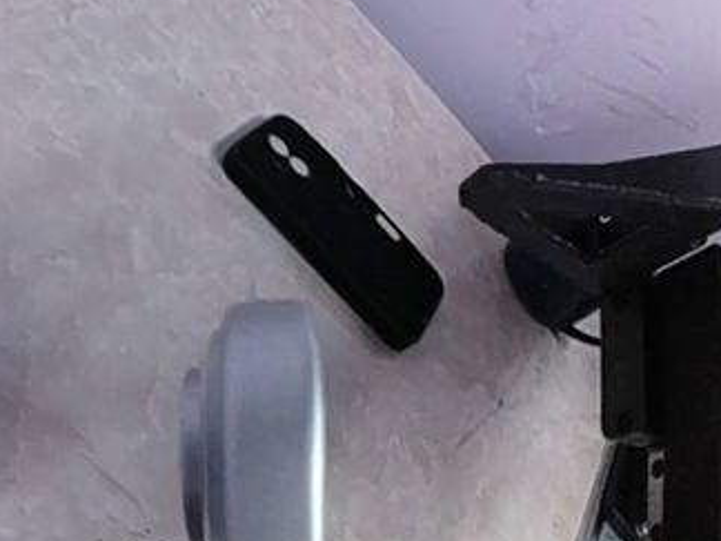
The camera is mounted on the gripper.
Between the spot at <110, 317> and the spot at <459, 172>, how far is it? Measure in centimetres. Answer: 36.8 cm
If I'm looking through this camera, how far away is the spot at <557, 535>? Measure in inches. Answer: 17.8 in
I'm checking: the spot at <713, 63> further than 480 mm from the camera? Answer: yep
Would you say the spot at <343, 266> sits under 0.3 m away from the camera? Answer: nope
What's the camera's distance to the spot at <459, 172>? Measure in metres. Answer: 0.625 m
